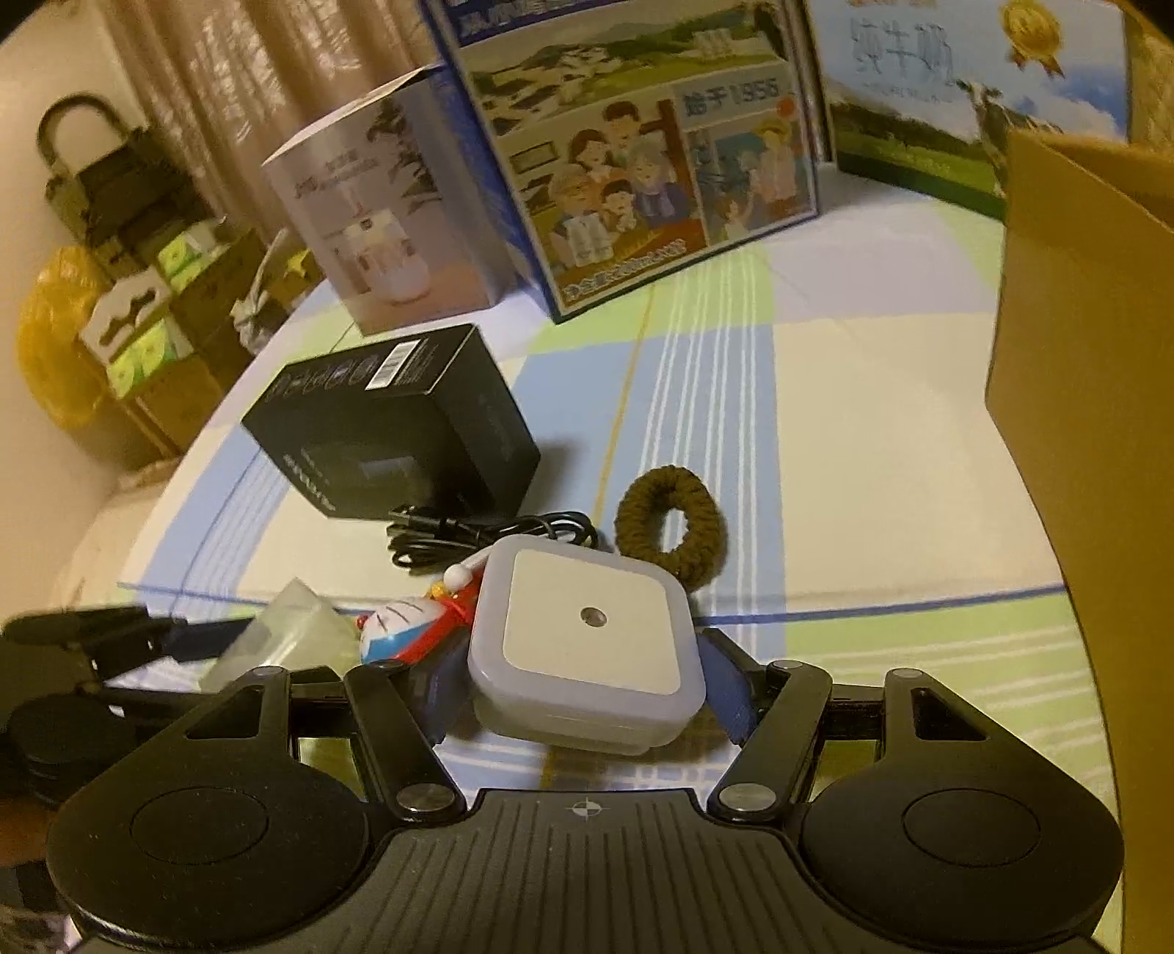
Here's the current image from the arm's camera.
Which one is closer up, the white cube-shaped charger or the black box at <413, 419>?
The white cube-shaped charger
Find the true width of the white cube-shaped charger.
About 2.1 inches
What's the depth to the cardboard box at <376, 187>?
About 12.2 inches
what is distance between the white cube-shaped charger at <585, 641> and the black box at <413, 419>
About 4.6 inches
